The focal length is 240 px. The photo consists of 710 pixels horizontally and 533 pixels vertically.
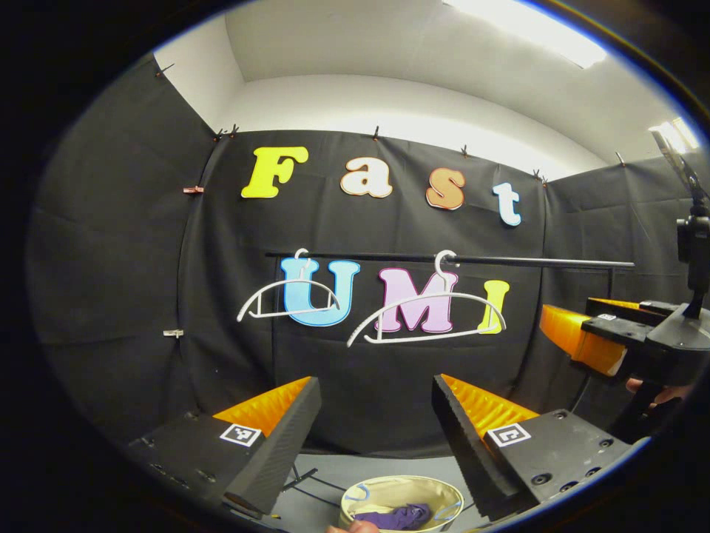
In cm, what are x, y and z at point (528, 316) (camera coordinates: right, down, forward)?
(94.0, 31.2, 101.2)

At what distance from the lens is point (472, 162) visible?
3.491 ft

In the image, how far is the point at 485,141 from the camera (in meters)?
1.31

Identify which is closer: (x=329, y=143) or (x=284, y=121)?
(x=329, y=143)

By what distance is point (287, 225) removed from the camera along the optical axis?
97.3 cm

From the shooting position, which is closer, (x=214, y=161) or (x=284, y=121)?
(x=214, y=161)

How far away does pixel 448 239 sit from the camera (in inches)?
40.32

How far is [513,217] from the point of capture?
104.4cm

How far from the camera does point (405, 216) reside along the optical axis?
101.8cm

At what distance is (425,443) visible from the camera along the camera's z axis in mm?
961

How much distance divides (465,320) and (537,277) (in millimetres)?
542

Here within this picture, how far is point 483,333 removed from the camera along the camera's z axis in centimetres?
98.7

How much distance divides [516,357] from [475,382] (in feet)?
0.97

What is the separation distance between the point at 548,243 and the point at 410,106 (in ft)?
4.82

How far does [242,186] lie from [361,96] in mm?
1248

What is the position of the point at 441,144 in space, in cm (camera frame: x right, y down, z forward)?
(46.3, -77.7, 109.5)

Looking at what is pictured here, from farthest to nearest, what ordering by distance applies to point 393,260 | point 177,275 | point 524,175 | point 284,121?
point 284,121 > point 524,175 > point 177,275 > point 393,260
